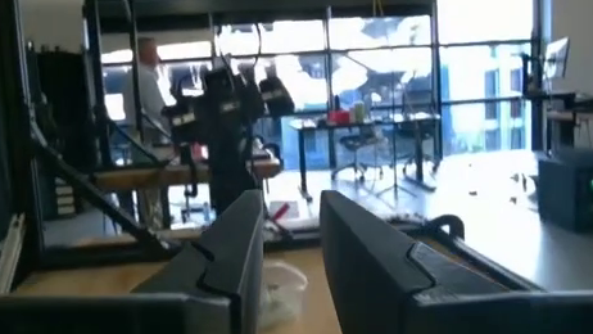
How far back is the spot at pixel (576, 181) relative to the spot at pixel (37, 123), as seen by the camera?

Something like 2.55 m.

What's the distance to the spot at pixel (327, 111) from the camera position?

Somewhere near 4.84 m.

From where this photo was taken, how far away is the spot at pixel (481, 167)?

4.96 m from the camera.

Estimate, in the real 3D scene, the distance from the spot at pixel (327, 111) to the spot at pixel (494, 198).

That's roughly 1.92 m.

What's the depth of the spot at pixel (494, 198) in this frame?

4.18 m or so.

